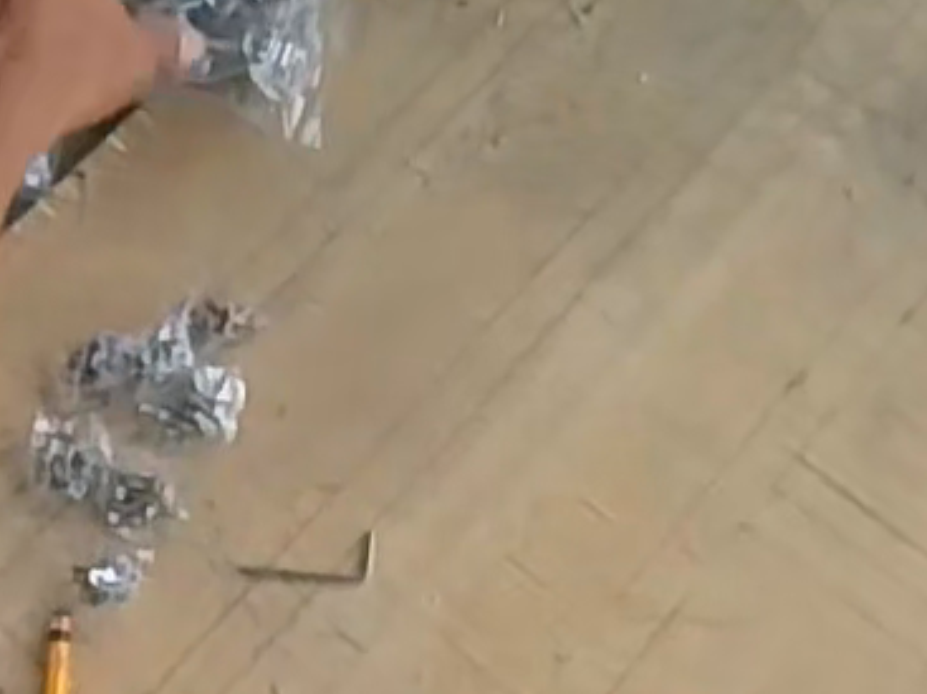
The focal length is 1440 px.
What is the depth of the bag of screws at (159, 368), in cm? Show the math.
Edge pixels: (63, 380), (245, 382)
Actual size: about 7.3 cm
Apparent size = sqrt((245 - 63)^2 + (382 - 380)^2) = 182 px
Distance from the camera = focal length * actual size / apparent size = 1440 * 7.3 / 182 = 57.8 cm
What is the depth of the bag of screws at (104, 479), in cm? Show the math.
Edge pixels: (28, 433), (177, 518)
Actual size: about 6.7 cm
Apparent size = sqrt((177 - 28)^2 + (518 - 433)^2) = 172 px
Distance from the camera = focal length * actual size / apparent size = 1440 * 6.7 / 172 = 56.1 cm
